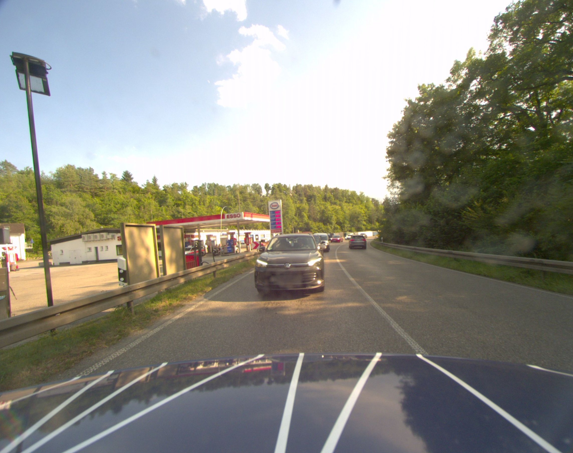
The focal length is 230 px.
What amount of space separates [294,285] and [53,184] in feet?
371

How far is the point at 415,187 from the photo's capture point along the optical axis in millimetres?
25815

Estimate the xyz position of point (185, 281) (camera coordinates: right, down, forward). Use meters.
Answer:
(-2.85, 1.58, 6.71)

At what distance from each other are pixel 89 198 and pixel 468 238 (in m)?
105

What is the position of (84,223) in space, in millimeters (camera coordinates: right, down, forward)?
(-56484, -512, 69053)

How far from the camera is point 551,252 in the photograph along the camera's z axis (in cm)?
788

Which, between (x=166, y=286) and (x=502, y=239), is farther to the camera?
(x=502, y=239)

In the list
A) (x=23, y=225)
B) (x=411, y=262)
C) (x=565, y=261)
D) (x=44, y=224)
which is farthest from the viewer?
(x=44, y=224)

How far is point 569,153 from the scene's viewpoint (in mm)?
12653

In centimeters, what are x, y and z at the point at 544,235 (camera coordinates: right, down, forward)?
(1020, 37, 826)

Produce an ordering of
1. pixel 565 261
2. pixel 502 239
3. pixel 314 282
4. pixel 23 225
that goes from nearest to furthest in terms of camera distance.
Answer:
1. pixel 314 282
2. pixel 565 261
3. pixel 502 239
4. pixel 23 225

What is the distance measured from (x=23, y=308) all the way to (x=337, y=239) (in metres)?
40.0

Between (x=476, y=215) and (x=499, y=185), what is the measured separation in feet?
21.1

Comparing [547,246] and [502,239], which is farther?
[502,239]

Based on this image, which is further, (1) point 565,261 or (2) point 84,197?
(2) point 84,197

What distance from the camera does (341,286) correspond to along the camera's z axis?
699 cm

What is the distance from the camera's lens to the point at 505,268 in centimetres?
679

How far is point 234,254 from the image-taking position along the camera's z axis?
3172cm

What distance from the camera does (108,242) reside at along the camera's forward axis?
33767 mm

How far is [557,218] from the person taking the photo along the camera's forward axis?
669cm

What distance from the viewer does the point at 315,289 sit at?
534 cm

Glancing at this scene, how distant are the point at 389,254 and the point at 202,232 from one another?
37.0 m

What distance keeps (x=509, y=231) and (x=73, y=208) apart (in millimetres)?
89925
